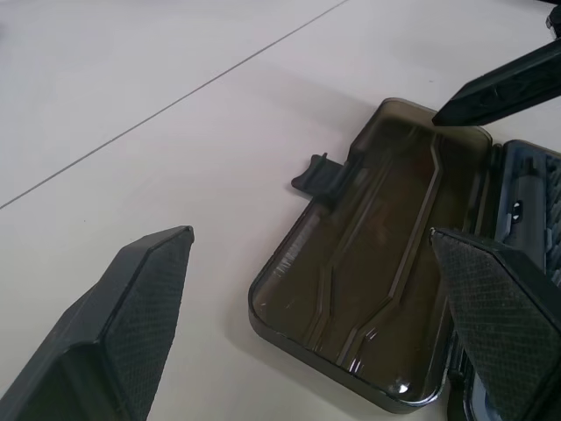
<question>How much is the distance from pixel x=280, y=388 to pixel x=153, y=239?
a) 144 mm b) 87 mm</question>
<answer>b)</answer>
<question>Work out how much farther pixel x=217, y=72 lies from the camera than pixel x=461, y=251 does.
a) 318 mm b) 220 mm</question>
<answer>b)</answer>
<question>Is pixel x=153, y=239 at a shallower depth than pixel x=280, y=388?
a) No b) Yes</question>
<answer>b)</answer>
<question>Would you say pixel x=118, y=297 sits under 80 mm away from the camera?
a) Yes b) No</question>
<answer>a)</answer>
